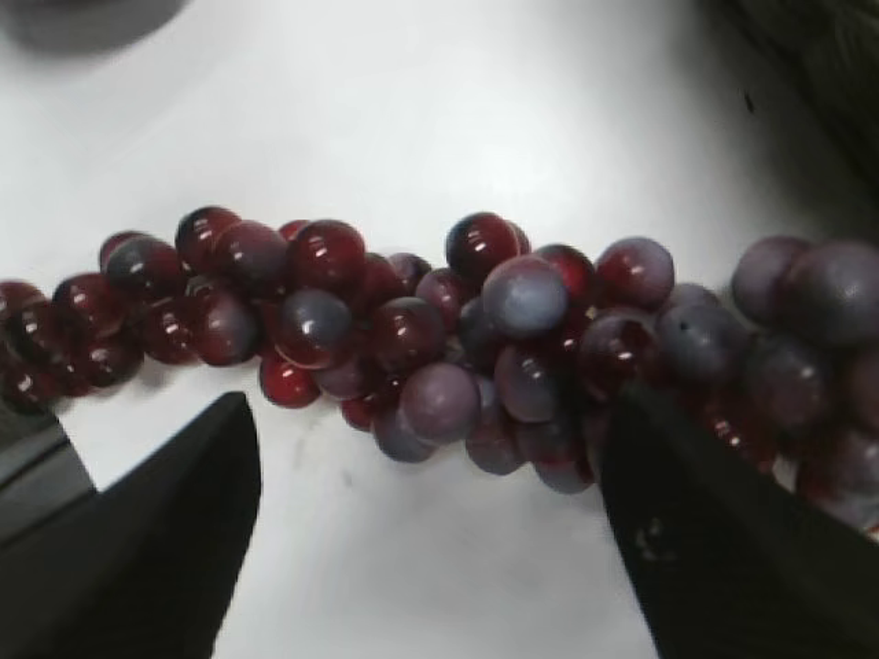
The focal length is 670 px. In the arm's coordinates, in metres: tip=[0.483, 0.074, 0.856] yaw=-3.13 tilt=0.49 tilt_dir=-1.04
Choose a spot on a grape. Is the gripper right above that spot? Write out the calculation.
Grape: pixel (523, 294)
Going straight down, the gripper lands at: (455, 428)
Gap right in the image ≈ 0.015 m
Gap up in the image ≈ 0.027 m
Image right, in the arm's axes = (cos(yaw), sin(yaw)) = (cos(-3.13), sin(-3.13)) = (-1.000, -0.012)
Image up, in the arm's axes = (-sin(yaw), cos(yaw)) = (0.012, -1.000)
Move = gap right × image right + gap up × image up = 0.015 × (-1.000, -0.012) + 0.027 × (0.012, -1.000) = (-0.015, -0.027) m
Target = tip + move = (0.483, 0.074) + (-0.015, -0.027) = (0.468, 0.047) m
Length of the move = √((-0.015)² + (-0.027)²) = 0.031 m
Lined up (within 0.02 m)? 0.031 ≥ 0.02, so no
